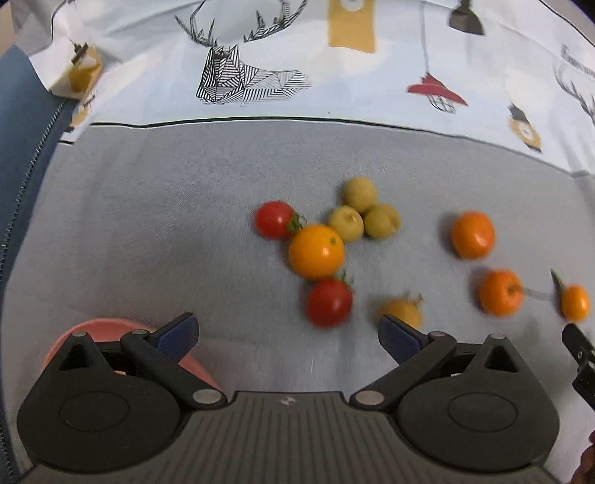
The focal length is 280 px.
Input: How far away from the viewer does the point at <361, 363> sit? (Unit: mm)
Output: 173 millimetres.
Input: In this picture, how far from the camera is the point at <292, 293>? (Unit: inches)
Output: 7.6 inches.
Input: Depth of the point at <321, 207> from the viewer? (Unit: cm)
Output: 21.1 centimetres.
